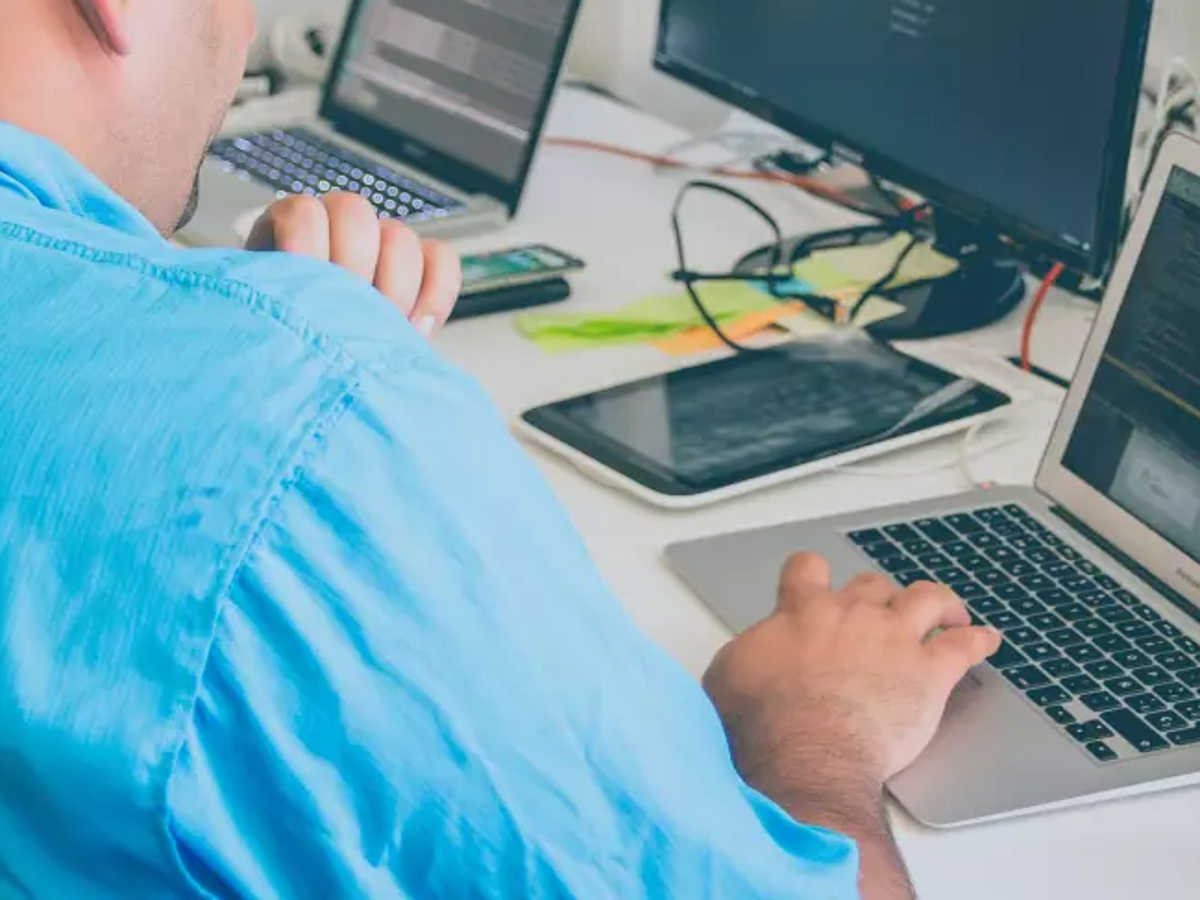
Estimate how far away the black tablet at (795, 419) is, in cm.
156.5
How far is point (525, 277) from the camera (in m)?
1.852
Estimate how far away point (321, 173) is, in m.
2.148
